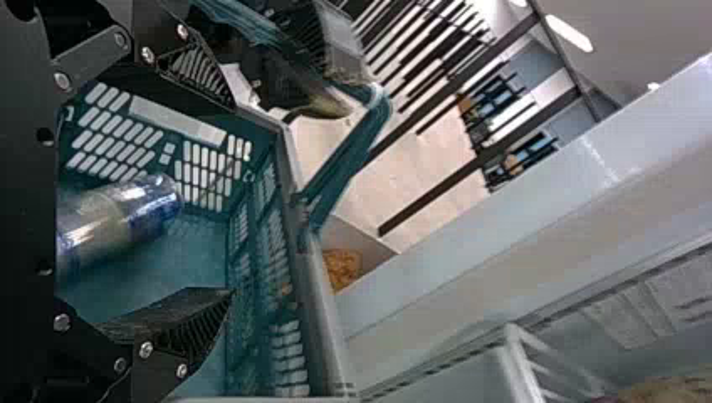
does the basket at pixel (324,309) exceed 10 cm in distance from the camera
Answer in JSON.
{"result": true}

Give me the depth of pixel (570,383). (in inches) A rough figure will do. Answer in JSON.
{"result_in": 11}

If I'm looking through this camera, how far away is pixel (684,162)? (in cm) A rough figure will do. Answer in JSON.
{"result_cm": 17}

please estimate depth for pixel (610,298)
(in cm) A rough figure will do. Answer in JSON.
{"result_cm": 25}

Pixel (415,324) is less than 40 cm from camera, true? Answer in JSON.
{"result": true}

